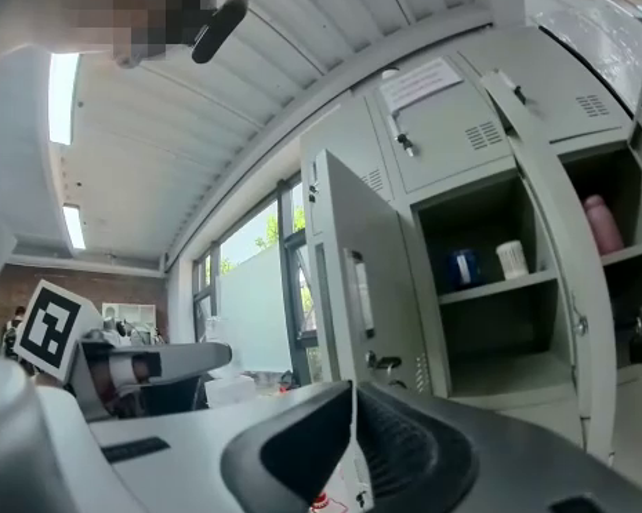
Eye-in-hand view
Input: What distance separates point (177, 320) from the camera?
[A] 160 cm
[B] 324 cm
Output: [B] 324 cm
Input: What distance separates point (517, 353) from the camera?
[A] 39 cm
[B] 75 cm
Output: [A] 39 cm
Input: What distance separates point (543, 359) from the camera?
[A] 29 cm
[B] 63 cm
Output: [A] 29 cm
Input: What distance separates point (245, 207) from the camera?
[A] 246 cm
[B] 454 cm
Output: [A] 246 cm
